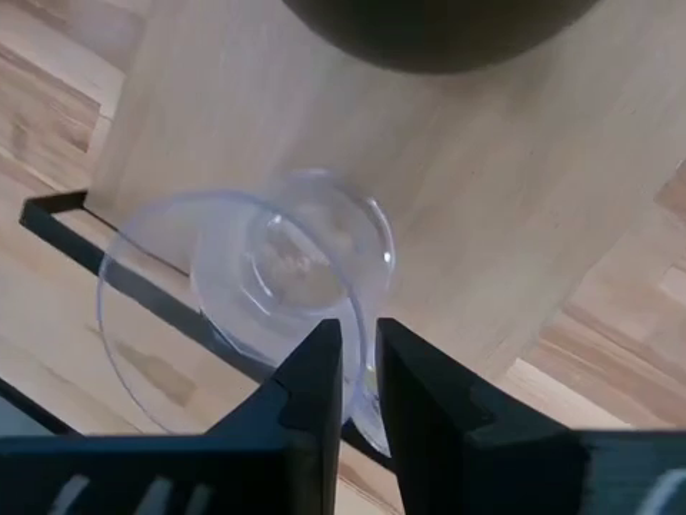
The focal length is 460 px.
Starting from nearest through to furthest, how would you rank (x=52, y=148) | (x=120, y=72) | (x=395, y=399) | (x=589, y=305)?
1. (x=395, y=399)
2. (x=589, y=305)
3. (x=120, y=72)
4. (x=52, y=148)

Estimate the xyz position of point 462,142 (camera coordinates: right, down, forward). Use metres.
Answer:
(0.042, -0.041, 0.167)

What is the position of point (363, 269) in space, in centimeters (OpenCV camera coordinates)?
(0.8, 0.5, 18.6)

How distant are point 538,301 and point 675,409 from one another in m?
0.23

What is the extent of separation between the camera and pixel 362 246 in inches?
7.22

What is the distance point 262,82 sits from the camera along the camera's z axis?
176 mm

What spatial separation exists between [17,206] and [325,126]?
367 millimetres

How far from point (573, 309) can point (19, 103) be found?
463 millimetres

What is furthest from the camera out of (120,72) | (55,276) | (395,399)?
(55,276)

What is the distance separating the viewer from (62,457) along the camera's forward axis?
0.03m

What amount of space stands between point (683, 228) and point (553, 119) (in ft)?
0.64

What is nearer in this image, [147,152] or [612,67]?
[612,67]

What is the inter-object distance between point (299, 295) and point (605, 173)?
0.372 ft

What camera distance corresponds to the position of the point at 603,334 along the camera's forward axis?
0.32 meters

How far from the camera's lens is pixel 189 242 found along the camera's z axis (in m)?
0.18

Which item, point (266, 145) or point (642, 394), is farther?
point (642, 394)

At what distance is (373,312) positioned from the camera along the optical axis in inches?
7.51

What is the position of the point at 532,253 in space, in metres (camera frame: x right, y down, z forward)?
(0.069, -0.001, 0.172)

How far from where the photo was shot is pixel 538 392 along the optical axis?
34.0 centimetres

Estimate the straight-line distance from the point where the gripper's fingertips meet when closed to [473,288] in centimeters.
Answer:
8.3

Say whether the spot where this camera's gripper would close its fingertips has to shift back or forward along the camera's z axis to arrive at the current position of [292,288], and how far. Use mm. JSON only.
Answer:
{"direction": "forward", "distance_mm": 62}

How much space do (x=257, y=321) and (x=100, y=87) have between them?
29.1cm

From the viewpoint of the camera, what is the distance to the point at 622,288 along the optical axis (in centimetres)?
31.0

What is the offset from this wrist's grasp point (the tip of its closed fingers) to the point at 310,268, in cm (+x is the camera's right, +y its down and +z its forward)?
(-1.7, -1.5, 6.1)

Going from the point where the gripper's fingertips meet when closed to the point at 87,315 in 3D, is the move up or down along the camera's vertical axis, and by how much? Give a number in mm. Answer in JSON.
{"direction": "down", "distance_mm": 35}

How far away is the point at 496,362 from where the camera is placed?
185 millimetres
